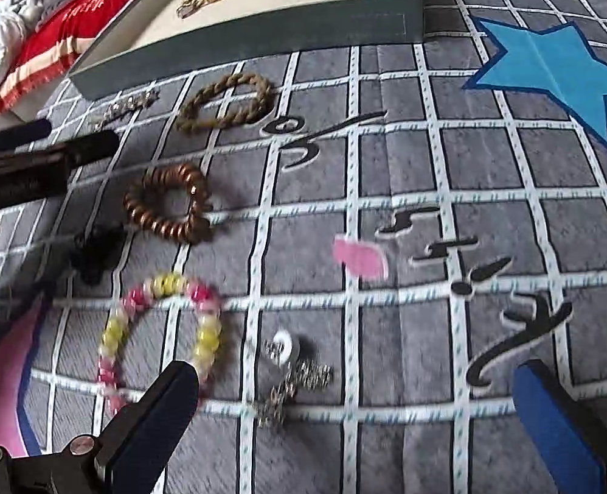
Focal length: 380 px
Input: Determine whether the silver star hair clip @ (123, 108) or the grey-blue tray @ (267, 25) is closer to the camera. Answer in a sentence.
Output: Of the silver star hair clip @ (123, 108) and the grey-blue tray @ (267, 25), the one in front from the camera's view is the grey-blue tray.
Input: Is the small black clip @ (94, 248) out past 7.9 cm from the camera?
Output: Yes.
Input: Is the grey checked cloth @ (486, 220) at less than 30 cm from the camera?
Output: Yes.
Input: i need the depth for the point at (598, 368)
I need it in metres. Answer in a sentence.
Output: The point at (598, 368) is at a depth of 0.097 m.
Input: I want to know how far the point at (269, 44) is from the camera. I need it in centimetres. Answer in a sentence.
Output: Along the camera's viewing axis, the point at (269, 44) is 21.9 cm out.
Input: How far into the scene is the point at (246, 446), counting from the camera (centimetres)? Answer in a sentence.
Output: The range from the camera to the point at (246, 446) is 12.1 cm.
